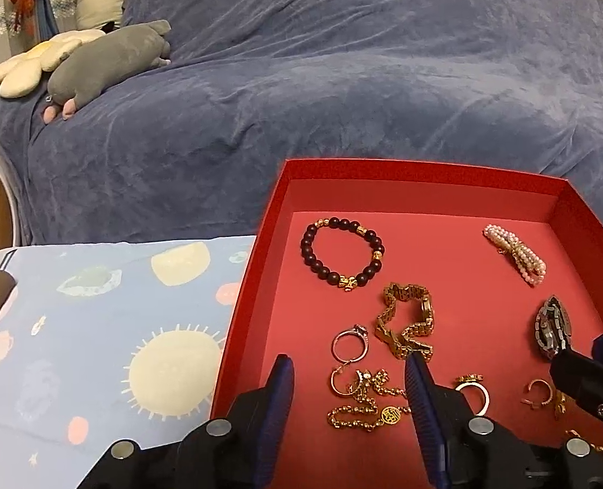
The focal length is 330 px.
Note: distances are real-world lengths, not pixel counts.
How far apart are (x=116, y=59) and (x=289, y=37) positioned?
19.98 inches

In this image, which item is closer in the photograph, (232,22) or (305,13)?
(305,13)

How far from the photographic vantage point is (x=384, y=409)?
148mm

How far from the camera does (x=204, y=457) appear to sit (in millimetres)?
64

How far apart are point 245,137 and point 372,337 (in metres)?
0.535

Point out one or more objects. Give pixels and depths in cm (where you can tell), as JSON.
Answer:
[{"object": "red tray", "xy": [425, 178], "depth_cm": 24.1}, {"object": "tangled gold chain", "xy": [371, 412]}]

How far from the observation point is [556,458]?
49 mm

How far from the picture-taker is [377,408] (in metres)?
0.149

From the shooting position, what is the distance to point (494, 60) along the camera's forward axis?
2.369ft

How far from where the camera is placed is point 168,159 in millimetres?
660

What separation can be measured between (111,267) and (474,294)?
27.7 cm

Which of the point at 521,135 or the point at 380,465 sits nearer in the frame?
the point at 380,465

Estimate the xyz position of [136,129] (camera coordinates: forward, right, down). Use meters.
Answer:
(0.639, -0.367, -0.256)

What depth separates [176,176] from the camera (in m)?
0.679

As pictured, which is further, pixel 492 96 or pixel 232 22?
pixel 232 22

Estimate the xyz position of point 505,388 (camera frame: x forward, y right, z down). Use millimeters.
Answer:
(145, 110, 77)

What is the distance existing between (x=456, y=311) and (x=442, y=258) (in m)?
0.047

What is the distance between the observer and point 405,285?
0.631ft
